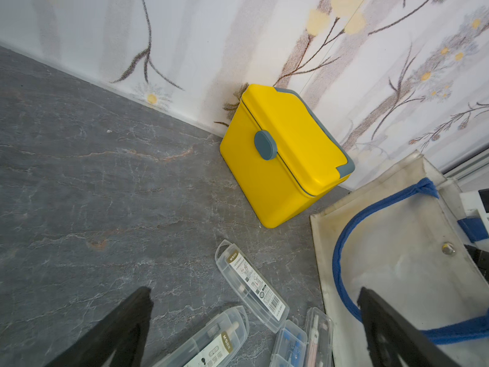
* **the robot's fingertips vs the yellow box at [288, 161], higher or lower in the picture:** Lower
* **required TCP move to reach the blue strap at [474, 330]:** Right 19.7 cm; down 10.8 cm; forward 4.5 cm
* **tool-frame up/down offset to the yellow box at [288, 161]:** Down 2.8 cm
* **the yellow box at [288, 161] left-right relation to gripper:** Right
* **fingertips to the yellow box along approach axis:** 22.6 cm
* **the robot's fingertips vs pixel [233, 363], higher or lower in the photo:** Higher
